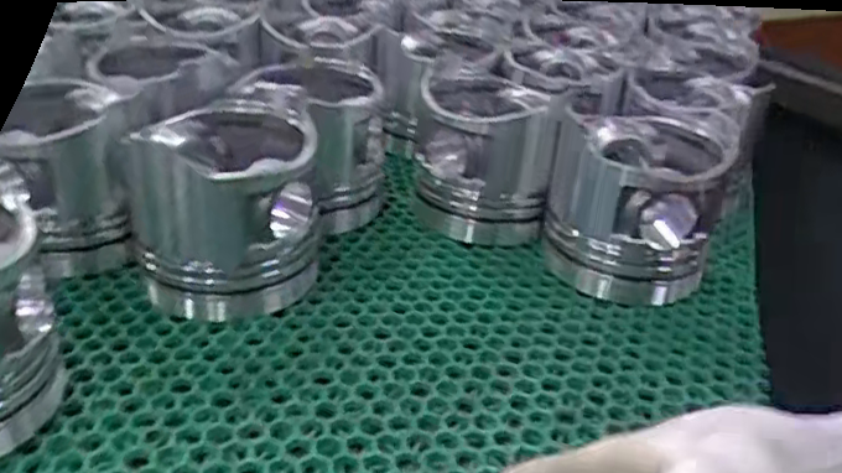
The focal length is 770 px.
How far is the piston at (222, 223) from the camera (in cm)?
38.5
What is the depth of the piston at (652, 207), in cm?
44.2
